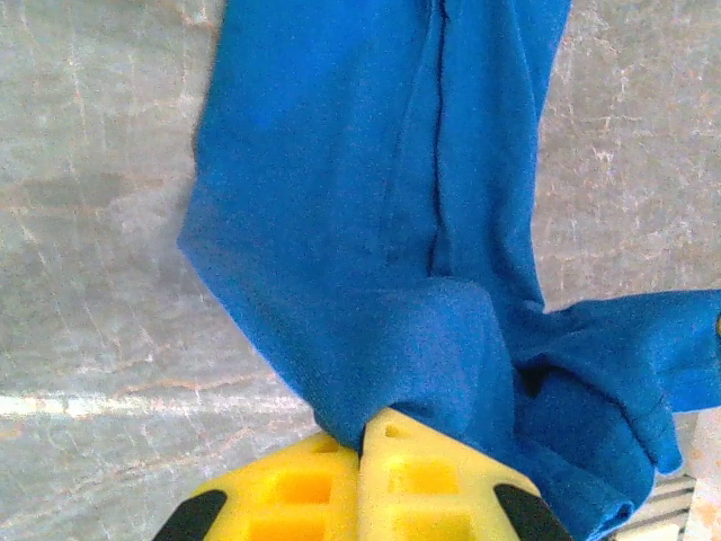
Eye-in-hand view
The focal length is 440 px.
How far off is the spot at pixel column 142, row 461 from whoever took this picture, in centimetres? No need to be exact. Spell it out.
twenty-three centimetres
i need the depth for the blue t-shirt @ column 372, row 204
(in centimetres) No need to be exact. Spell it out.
twenty-seven centimetres
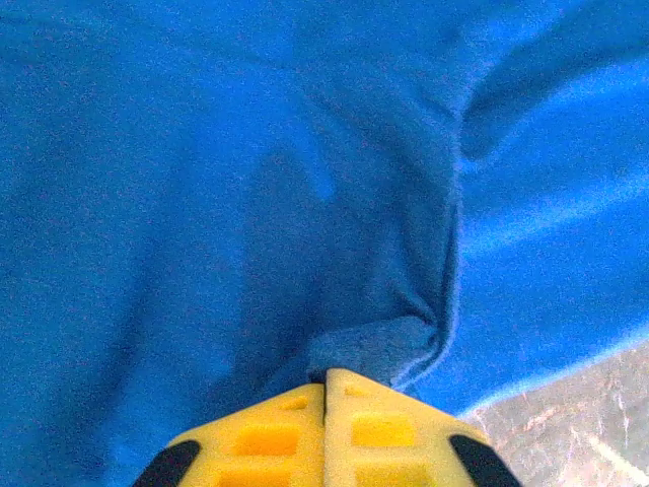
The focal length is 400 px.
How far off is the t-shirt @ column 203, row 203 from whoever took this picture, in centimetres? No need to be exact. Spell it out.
eleven centimetres
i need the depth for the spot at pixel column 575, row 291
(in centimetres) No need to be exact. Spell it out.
fifteen centimetres
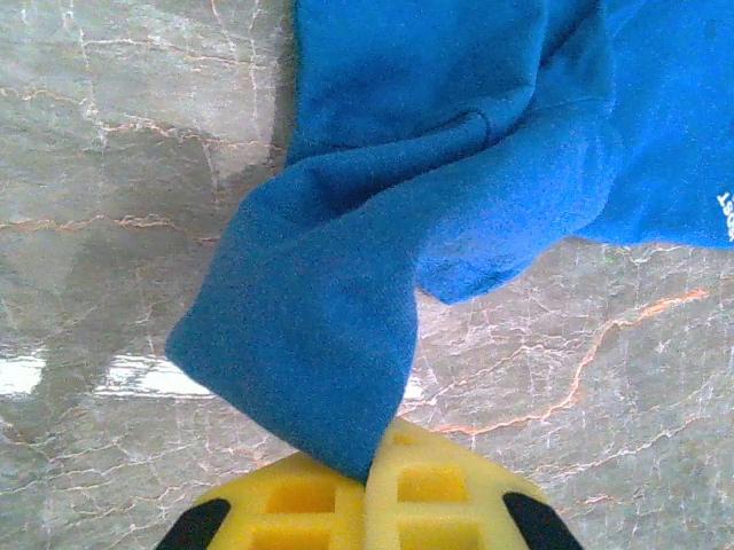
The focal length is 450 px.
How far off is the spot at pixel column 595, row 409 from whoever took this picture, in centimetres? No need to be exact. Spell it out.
twenty-three centimetres
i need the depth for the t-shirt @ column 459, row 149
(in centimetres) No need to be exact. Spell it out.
fourteen centimetres
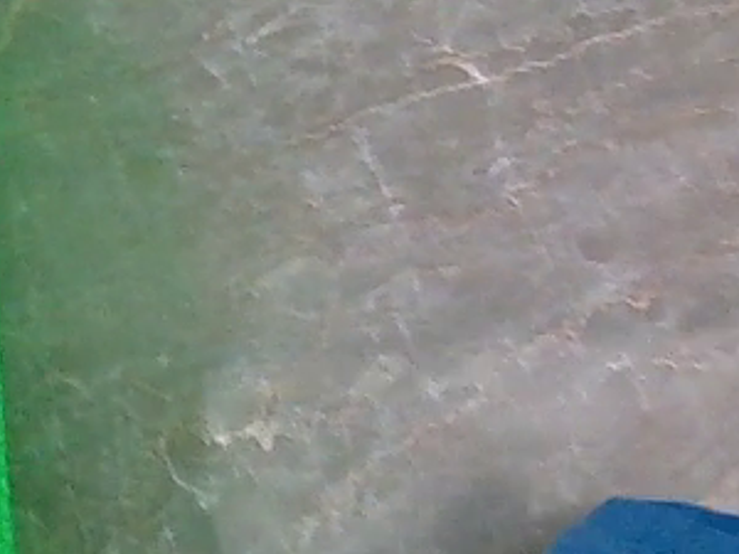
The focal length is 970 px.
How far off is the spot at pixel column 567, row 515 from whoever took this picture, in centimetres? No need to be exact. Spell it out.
twenty-nine centimetres
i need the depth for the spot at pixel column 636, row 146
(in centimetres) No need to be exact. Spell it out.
thirty-one centimetres
